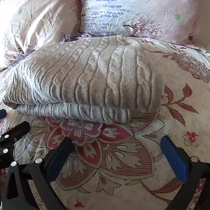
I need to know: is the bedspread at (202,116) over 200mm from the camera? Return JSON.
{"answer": false}

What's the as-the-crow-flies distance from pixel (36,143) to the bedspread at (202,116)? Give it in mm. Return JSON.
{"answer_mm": 235}

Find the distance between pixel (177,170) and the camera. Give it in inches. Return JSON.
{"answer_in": 2.3}

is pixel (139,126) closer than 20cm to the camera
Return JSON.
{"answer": true}

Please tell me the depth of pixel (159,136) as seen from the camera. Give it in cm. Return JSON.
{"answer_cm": 10.1}

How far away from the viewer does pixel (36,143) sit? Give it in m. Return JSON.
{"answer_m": 0.111}

